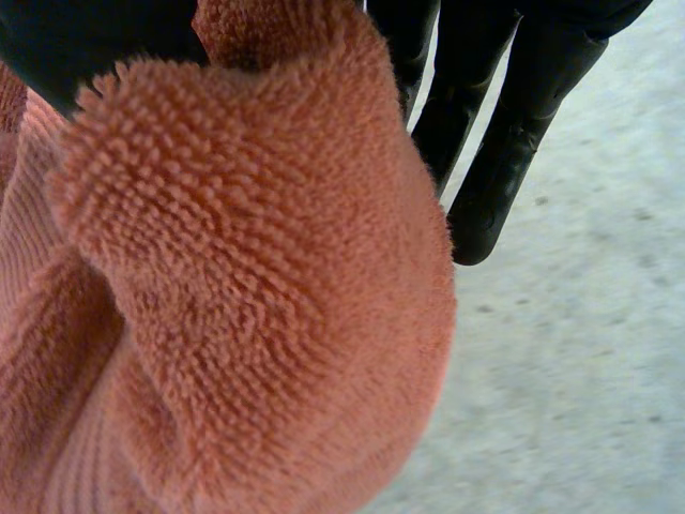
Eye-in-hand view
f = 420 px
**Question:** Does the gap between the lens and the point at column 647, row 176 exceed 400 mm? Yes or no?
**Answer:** Yes.

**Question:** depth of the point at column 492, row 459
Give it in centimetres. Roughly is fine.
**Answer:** 39 cm, roughly.

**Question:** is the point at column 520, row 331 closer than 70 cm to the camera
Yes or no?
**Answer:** Yes.

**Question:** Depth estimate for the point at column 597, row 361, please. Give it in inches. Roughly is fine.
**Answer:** The point at column 597, row 361 sits about 16 in away.

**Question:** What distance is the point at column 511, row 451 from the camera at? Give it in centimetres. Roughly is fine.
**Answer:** I'd estimate 40 cm.

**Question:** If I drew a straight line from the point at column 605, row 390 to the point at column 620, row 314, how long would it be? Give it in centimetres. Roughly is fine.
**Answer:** 8 cm or so.

